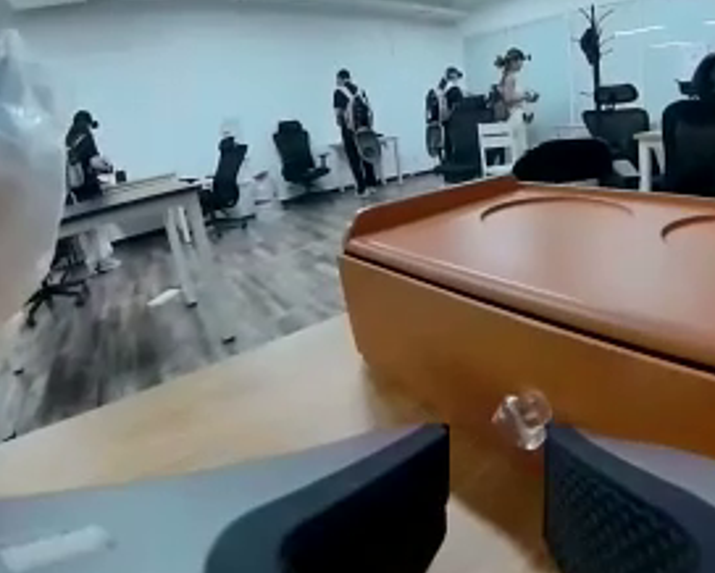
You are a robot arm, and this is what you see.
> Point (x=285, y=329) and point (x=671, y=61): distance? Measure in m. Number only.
4.93
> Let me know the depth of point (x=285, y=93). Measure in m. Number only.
5.19
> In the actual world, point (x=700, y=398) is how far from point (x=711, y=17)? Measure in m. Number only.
5.40
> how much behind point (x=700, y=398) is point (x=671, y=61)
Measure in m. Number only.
3.10
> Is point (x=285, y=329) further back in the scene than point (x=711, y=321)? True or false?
true
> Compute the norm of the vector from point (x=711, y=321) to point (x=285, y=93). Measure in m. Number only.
5.84
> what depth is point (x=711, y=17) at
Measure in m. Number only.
2.61
